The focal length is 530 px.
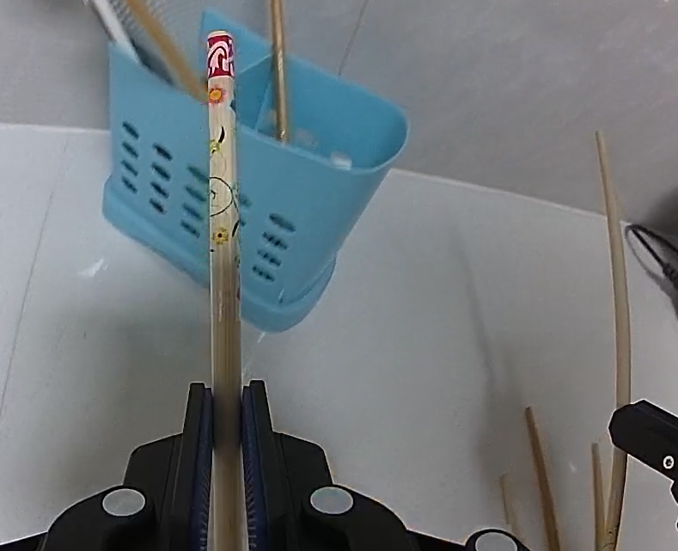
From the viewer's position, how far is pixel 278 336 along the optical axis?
0.323 m

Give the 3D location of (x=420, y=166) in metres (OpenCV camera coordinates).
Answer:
(0.076, -0.097, 0.469)

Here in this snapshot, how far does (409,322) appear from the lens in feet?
1.210

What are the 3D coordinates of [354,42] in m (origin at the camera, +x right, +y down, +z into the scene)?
(0.017, -0.166, 0.356)

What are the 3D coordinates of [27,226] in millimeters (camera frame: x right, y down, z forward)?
(-202, -33, 303)

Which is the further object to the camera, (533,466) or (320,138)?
(533,466)

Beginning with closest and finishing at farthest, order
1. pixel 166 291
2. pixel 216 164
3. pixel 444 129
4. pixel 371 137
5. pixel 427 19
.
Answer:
pixel 216 164
pixel 371 137
pixel 166 291
pixel 427 19
pixel 444 129

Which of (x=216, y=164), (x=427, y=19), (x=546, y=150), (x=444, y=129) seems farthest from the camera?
(x=546, y=150)

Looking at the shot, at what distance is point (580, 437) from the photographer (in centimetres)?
36.5

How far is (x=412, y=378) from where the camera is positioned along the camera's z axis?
0.341 meters

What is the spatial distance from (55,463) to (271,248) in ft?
0.525

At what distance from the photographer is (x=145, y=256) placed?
12.68 inches

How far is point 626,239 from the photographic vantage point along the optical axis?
0.568m

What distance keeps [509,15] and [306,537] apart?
387 millimetres

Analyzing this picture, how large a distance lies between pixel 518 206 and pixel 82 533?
19.94 inches

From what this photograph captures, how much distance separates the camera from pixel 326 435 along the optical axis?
296 mm

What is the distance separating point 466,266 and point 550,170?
162mm

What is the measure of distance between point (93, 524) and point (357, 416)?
254 mm

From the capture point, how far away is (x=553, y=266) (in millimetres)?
473

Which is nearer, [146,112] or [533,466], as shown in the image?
[146,112]

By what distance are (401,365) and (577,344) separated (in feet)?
0.604

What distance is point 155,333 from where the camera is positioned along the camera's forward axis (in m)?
0.294
